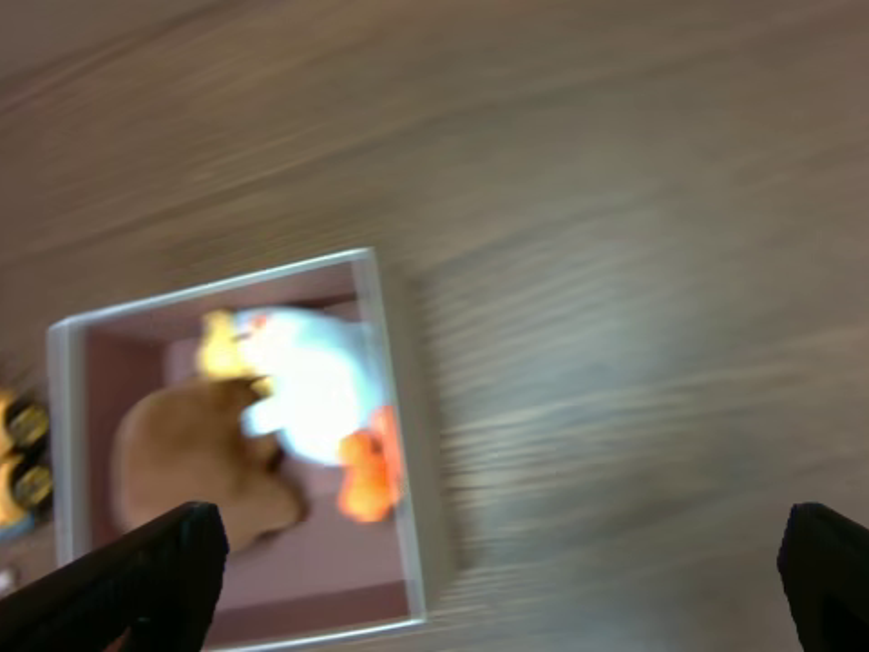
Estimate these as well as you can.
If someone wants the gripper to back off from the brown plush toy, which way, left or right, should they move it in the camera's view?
right

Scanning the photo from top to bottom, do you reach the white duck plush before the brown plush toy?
yes

